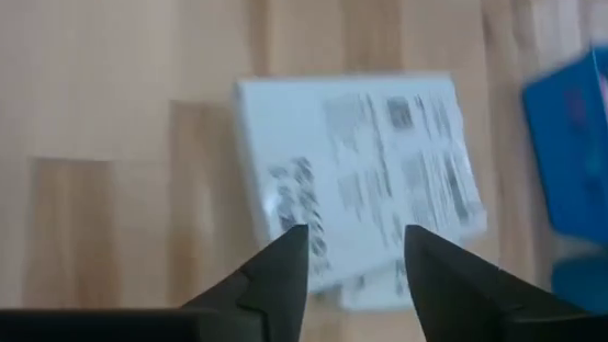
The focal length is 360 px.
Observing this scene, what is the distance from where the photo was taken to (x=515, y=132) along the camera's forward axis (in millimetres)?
273

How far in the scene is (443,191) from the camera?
0.172 meters

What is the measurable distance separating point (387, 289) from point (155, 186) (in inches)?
4.51

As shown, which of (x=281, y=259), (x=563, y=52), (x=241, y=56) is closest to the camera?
(x=281, y=259)

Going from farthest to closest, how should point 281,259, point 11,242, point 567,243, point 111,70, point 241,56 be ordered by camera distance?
point 567,243, point 241,56, point 111,70, point 11,242, point 281,259

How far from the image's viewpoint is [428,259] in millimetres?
85

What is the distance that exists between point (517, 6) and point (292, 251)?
327 mm

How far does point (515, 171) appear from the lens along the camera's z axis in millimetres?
267

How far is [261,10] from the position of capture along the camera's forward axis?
0.172 meters

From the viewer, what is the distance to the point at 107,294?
127mm

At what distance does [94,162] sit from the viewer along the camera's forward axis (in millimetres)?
130

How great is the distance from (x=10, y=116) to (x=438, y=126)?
172mm

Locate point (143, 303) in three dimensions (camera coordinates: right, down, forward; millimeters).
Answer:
(-59, 48, 132)

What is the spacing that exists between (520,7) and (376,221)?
275mm

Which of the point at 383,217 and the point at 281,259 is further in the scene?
the point at 383,217

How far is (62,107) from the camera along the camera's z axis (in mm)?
127

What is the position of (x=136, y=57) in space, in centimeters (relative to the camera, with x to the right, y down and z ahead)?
(-6.5, -4.4, 14.1)

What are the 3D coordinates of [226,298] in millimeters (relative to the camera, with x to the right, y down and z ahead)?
(-13, 22, 62)

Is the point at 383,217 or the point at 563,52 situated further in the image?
the point at 563,52

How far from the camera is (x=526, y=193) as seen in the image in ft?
0.890

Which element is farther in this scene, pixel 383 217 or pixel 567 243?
pixel 567 243

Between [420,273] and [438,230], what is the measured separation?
0.085 metres
